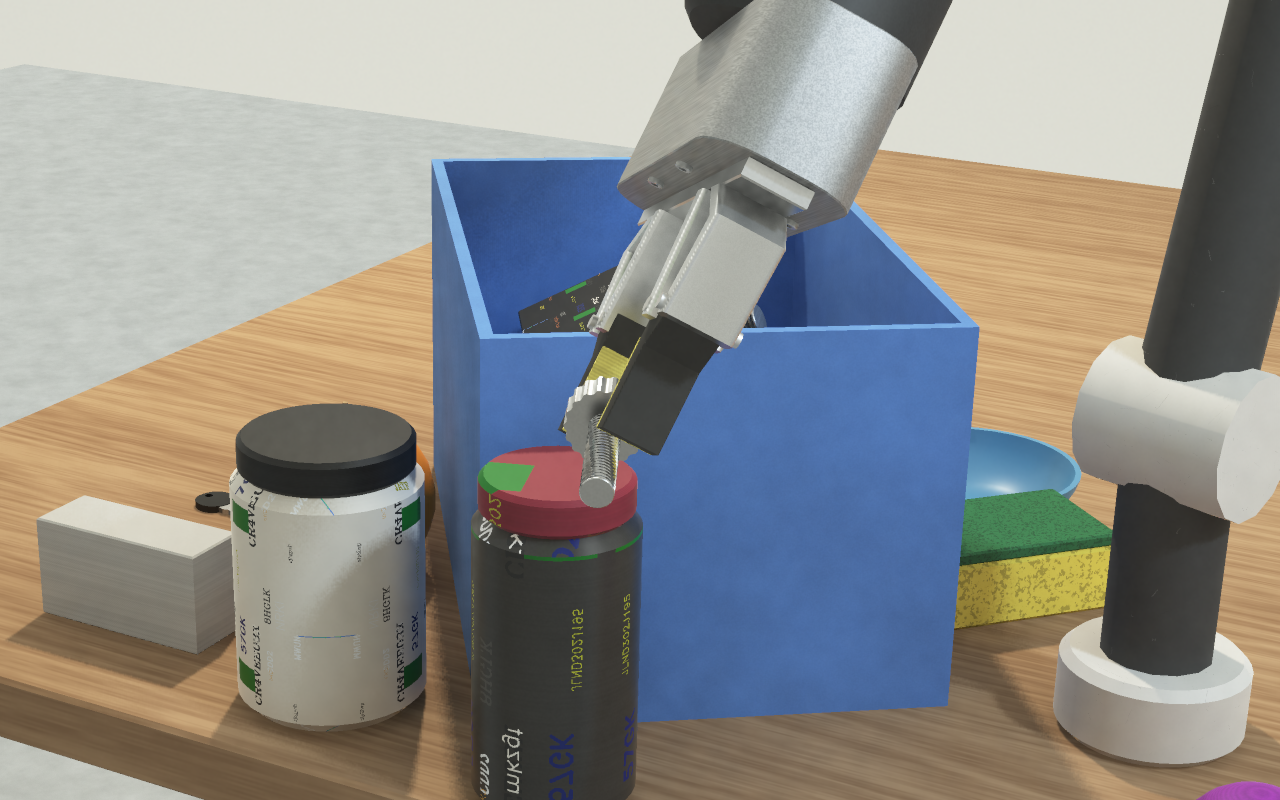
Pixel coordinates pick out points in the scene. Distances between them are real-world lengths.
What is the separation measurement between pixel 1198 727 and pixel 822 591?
160 mm

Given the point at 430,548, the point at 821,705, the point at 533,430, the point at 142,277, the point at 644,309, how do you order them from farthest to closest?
the point at 142,277 → the point at 430,548 → the point at 821,705 → the point at 533,430 → the point at 644,309

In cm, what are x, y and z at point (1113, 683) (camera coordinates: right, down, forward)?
(19.1, 11.4, 84.8)

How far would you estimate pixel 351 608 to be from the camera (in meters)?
0.839

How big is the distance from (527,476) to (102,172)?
5.011 meters

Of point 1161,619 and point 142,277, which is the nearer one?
point 1161,619

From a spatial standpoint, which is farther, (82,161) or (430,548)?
(82,161)

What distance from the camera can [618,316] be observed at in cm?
62.1

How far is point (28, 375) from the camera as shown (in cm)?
402.5

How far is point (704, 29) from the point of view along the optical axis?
2.017ft

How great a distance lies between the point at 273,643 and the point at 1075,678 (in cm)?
32.7

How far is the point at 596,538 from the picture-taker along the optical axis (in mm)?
760

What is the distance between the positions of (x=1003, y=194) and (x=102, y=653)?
40.49 inches

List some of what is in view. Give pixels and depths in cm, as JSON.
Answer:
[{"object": "block", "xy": [137, 573], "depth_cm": 92.5}, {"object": "jar", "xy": [554, 631], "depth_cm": 76.3}]

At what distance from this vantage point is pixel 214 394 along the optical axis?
1.241 meters

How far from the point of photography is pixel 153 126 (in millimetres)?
6080

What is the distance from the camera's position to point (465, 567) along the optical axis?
92.3 cm

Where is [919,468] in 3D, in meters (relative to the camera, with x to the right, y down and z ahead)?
(0.114, 0.028, 0.857)
